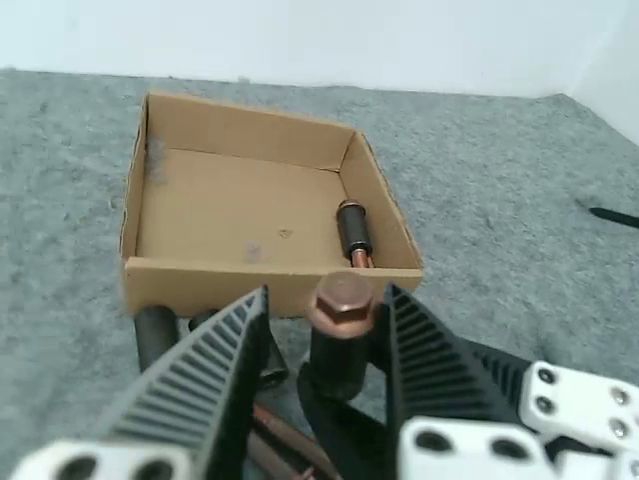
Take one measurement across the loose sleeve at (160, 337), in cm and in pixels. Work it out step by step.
Physical span ≈ 1.9 cm
Edges: (136, 340), (179, 335)
Span in the image = √((179 - 136)² + (340 - 335)²) = 43 px
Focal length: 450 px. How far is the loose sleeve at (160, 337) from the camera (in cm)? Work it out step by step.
Distance = focal length × physical span / span in the image = 450 × 1.9 / 43 = 19.9 cm
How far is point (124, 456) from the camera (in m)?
0.071
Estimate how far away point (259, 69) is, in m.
0.462
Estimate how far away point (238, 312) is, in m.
0.118
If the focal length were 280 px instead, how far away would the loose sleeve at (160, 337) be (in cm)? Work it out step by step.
Distance = focal length × physical span / span in the image = 280 × 1.9 / 43 = 12.4 cm
